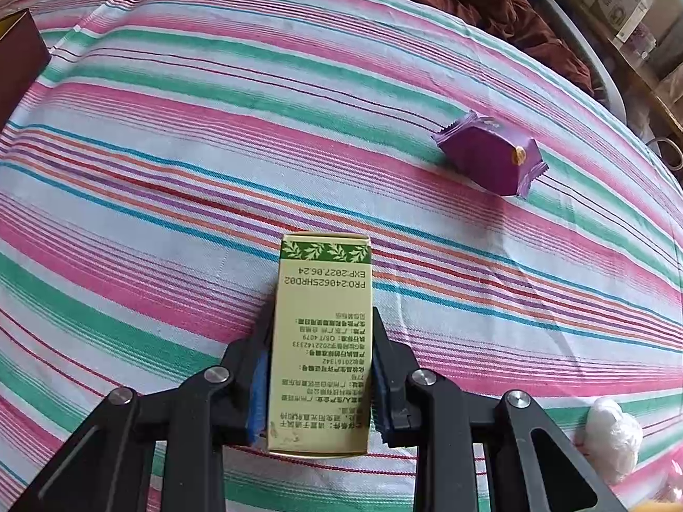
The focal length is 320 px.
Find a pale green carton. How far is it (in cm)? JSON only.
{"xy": [322, 336], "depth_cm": 9.2}
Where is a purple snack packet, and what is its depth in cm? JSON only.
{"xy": [492, 161], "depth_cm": 14.6}
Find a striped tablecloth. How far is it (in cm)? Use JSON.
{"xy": [216, 179], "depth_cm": 14.2}
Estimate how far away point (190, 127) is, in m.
0.15
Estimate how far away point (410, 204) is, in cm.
15.3
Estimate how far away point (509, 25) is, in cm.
36.5
